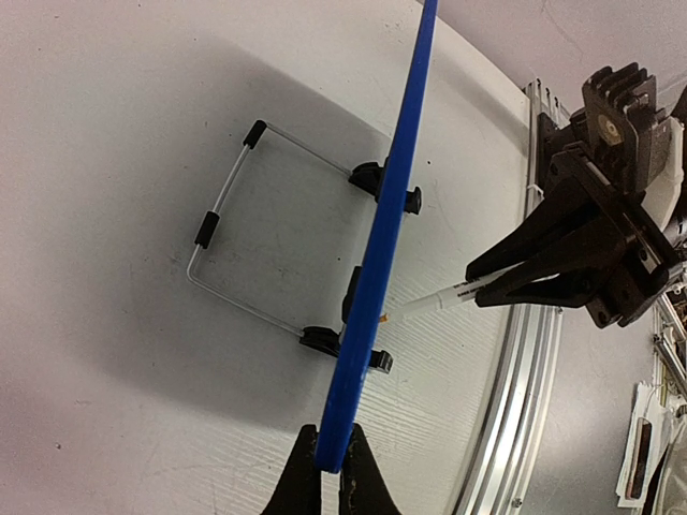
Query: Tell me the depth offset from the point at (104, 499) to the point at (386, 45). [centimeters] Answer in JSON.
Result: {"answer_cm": 26.8}
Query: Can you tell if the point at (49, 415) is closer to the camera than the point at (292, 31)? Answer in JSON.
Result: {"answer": true}
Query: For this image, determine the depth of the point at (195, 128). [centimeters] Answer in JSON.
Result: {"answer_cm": 28.4}
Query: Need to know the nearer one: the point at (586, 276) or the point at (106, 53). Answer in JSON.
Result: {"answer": "point at (586, 276)"}
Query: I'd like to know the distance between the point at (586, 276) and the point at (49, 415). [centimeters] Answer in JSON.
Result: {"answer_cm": 34.4}
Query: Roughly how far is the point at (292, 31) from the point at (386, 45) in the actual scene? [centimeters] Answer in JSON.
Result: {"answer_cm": 13.9}
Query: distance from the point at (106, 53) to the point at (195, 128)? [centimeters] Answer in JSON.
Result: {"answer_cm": 13.0}
